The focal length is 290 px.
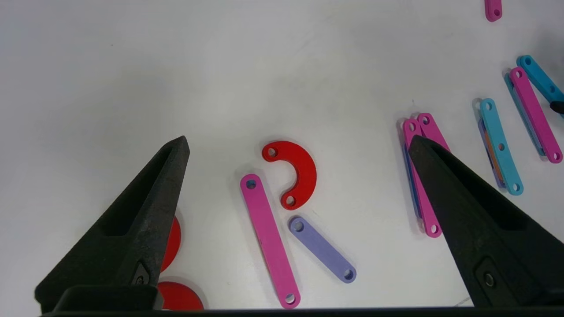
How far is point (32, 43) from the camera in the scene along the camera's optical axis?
0.24 meters

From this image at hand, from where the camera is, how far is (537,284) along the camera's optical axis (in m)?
0.06

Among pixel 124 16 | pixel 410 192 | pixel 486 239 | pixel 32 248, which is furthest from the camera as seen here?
pixel 410 192

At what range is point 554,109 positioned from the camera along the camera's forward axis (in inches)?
14.16

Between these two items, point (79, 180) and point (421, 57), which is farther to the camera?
point (421, 57)

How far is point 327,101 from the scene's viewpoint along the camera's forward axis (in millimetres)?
299

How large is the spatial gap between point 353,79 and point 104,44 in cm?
24.6

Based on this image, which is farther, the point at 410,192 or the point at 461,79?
the point at 461,79

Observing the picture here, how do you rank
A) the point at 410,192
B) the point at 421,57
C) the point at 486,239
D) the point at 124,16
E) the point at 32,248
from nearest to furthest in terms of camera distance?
the point at 486,239 → the point at 32,248 → the point at 124,16 → the point at 410,192 → the point at 421,57

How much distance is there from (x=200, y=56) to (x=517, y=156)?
389 millimetres

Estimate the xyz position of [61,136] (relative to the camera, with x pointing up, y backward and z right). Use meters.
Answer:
(0.017, -0.243, -0.188)

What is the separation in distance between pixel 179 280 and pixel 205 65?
20.1cm

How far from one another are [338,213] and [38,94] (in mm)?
294

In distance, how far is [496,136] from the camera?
1.088 feet

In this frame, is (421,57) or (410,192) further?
(421,57)

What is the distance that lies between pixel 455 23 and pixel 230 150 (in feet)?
1.04

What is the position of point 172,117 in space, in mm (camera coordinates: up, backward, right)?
(36, -264, -99)

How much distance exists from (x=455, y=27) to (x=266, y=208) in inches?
12.53

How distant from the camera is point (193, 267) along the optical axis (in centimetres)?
25.5

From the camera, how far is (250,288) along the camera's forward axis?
264 millimetres

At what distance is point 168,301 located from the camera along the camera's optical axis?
0.794 feet

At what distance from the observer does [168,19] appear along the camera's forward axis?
0.27 m

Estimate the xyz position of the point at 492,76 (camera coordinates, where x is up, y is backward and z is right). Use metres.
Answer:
(0.100, -0.351, 0.266)
